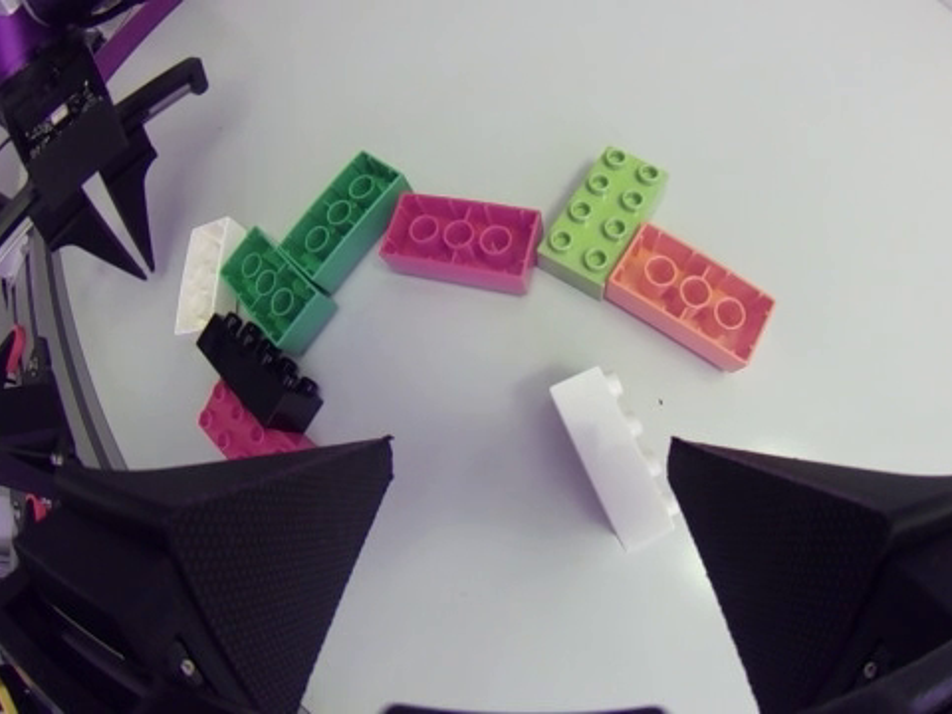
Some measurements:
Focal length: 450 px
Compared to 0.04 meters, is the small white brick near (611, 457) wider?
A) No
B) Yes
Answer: A
